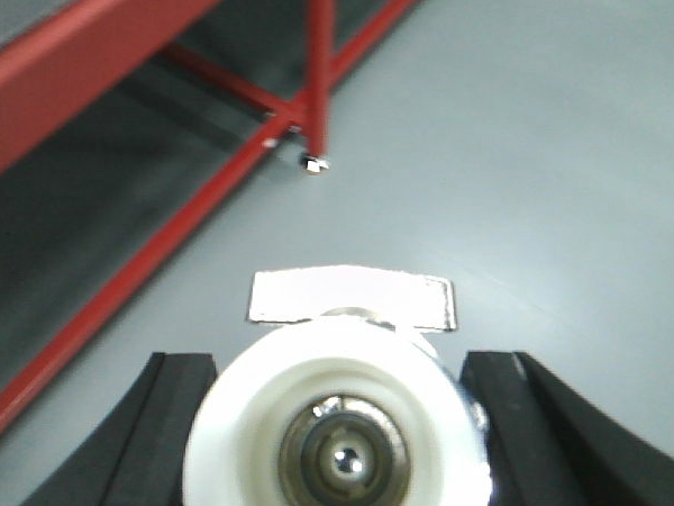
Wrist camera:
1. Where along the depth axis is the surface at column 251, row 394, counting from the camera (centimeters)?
Approximately 10.4 cm
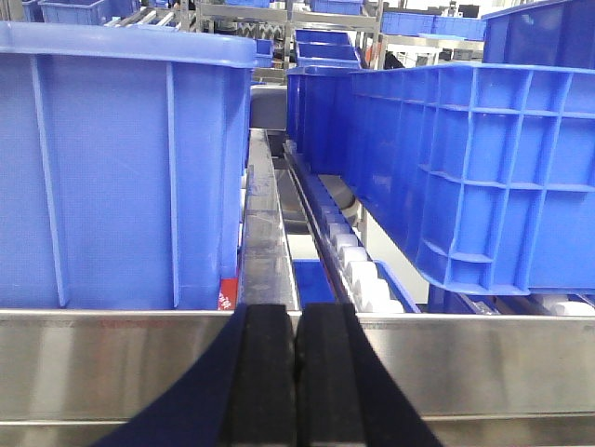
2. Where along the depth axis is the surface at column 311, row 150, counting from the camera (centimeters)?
Approximately 76.6 cm
